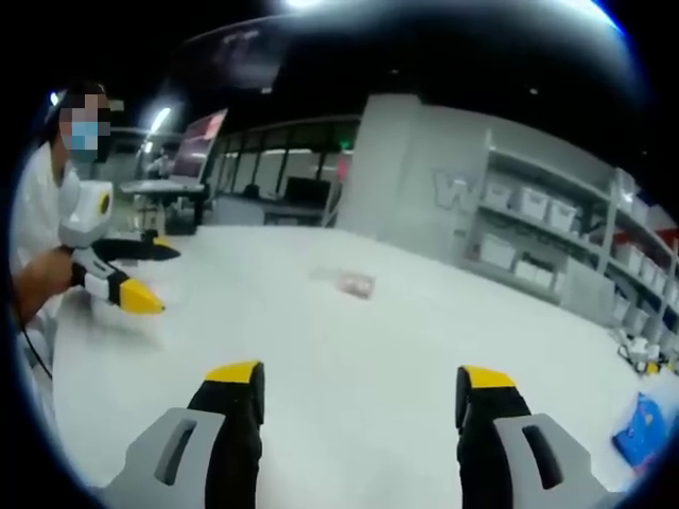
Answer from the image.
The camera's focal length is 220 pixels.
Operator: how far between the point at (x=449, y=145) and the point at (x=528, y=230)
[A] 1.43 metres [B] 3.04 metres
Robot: A
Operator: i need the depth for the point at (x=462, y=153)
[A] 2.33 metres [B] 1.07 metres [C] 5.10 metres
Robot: A
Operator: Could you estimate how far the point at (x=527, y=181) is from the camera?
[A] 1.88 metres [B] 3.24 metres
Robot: A
